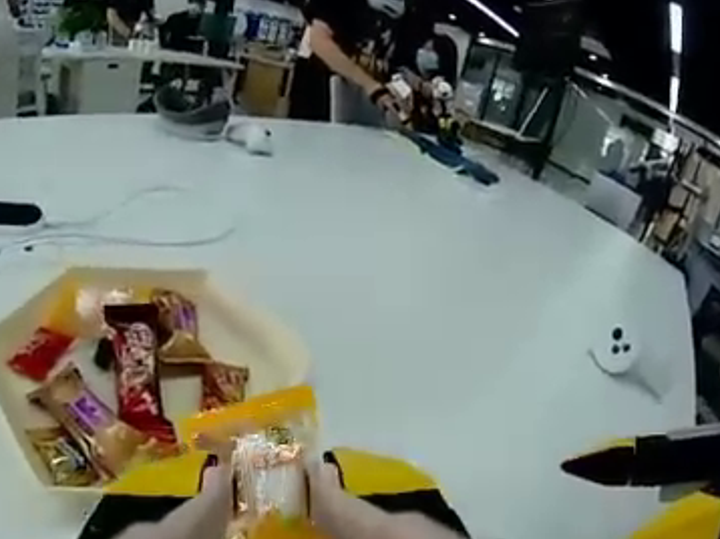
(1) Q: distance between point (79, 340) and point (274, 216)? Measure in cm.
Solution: approx. 33.2 cm
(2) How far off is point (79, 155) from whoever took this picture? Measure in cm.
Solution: approx. 53.6 cm
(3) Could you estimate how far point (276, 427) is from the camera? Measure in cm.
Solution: approx. 14.0 cm
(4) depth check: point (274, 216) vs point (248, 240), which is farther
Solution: point (274, 216)
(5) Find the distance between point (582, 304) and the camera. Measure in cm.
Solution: approx. 61.0 cm
